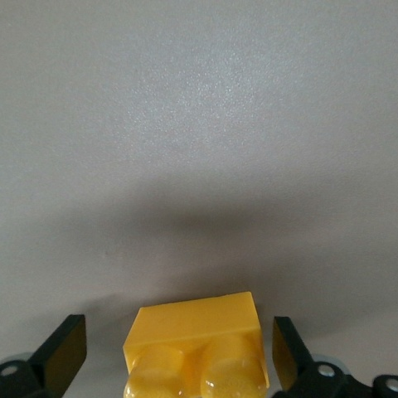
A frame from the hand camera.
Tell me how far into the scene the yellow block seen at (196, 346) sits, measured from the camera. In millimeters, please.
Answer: 142 mm
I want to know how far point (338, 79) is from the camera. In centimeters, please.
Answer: 15.7 cm
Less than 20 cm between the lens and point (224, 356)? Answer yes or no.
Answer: yes
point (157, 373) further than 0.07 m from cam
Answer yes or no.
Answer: yes
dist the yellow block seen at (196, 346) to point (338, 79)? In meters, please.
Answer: 0.144 m
